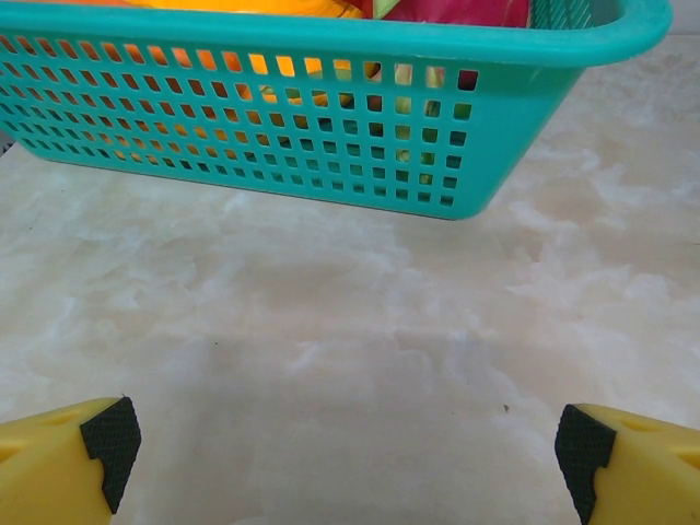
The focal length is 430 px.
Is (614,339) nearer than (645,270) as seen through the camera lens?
Yes

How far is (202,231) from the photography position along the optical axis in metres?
0.226

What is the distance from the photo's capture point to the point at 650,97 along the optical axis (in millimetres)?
283

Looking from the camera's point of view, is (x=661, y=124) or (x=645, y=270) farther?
(x=661, y=124)

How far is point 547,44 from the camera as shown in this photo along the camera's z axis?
115 millimetres

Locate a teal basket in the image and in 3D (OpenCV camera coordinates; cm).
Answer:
(328,153), at (-0.6, -5.0, 19.3)

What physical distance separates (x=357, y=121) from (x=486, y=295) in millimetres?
93

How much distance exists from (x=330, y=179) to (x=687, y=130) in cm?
22.3

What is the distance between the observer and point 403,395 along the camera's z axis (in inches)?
6.45

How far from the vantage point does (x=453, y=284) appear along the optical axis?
195 millimetres

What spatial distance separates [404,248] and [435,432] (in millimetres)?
89

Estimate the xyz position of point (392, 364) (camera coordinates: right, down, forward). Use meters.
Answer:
(0.020, 0.039, 0.172)

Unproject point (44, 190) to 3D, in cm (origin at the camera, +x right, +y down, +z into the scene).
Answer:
(-18.0, -4.5, 25.6)

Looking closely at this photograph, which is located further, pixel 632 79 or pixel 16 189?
pixel 632 79

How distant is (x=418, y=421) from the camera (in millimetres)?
157

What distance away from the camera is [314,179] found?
0.221 metres

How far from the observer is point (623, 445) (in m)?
0.074

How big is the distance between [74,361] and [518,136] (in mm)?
201
